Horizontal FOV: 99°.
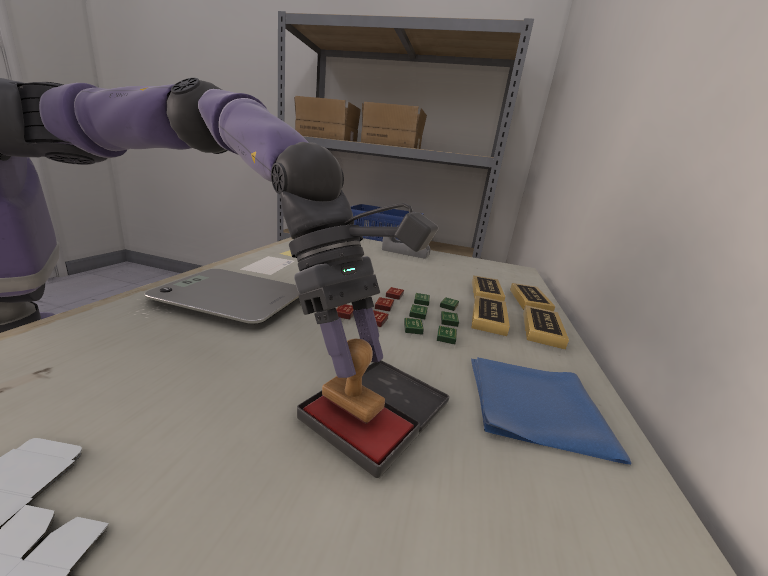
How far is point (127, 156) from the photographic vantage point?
8.094 feet

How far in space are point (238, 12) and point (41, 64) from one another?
1.275 m

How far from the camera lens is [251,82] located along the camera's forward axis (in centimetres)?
206.2

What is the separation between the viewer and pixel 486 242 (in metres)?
2.002

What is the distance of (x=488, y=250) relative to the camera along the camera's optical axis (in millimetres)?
2013

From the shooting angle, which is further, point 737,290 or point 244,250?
point 244,250

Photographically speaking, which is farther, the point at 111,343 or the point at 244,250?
the point at 244,250

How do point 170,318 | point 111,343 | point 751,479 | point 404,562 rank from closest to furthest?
point 404,562 < point 751,479 < point 111,343 < point 170,318

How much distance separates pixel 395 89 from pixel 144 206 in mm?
2118

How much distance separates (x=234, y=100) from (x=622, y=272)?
646 millimetres

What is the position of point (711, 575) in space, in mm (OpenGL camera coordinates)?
(247, -217, -248)

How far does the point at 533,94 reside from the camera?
1.711 metres

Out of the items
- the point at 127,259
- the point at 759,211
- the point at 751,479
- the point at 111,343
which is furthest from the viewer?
the point at 127,259

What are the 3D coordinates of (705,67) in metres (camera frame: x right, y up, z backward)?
(0.451, 0.309, -0.462)

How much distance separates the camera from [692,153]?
452 millimetres

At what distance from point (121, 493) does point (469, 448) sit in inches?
11.85

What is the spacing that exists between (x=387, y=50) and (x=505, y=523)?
211.1 centimetres

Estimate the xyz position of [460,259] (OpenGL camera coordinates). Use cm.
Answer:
(25.1, 9.4, -107.9)

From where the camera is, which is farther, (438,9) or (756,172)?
(438,9)

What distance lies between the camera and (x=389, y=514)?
26.2 cm

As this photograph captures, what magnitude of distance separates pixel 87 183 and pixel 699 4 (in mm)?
3265

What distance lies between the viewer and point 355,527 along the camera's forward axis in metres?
0.250

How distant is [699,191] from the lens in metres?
0.423
